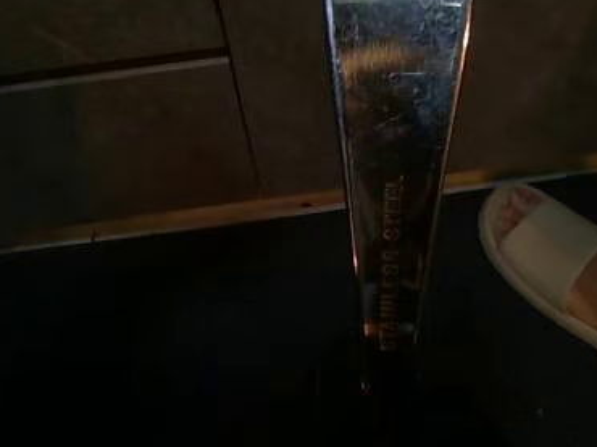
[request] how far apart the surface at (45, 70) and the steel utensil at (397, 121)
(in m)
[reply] My estimate is 0.445 meters.
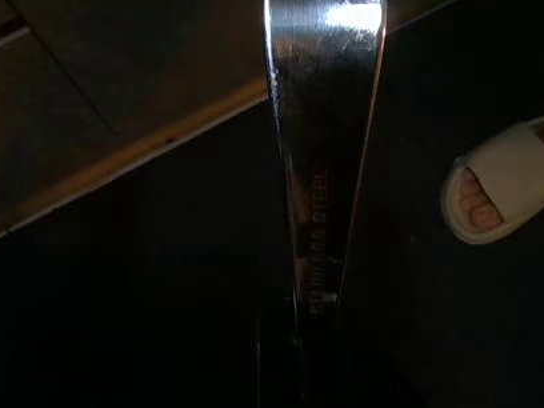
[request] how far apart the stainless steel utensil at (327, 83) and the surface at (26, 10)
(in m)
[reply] My estimate is 0.424 meters.
